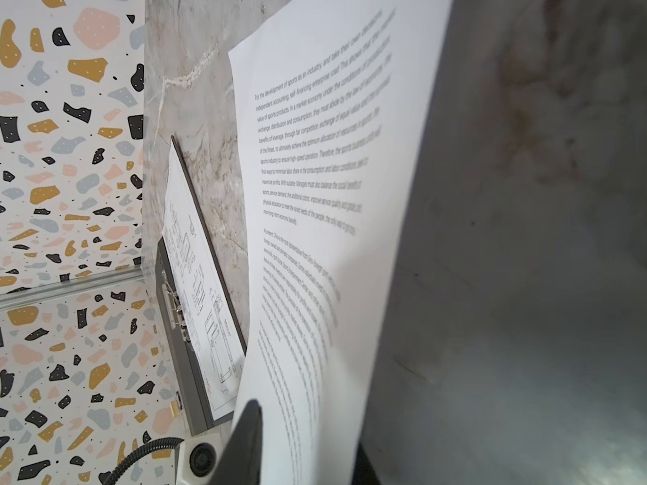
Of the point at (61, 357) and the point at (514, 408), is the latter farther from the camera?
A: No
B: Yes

A

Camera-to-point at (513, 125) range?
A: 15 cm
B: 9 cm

B

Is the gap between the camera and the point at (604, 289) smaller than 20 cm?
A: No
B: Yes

B

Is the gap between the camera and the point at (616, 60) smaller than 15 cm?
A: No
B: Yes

B

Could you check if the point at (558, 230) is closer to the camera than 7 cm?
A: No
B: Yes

A

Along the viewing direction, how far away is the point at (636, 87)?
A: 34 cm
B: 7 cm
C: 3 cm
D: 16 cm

B

